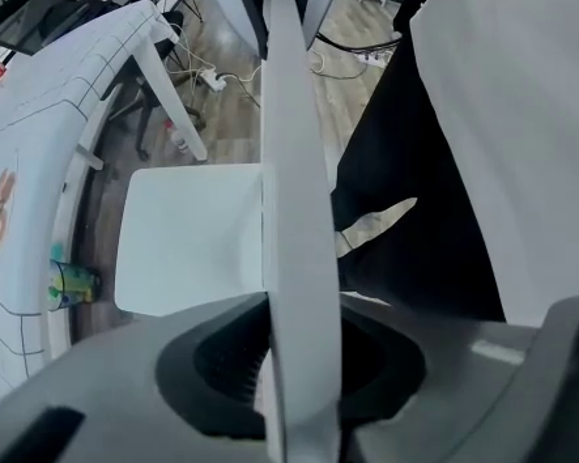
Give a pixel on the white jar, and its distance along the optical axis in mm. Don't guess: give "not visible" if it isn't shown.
not visible
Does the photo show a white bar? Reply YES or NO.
YES
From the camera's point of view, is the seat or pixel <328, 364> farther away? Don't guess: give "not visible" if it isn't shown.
The seat
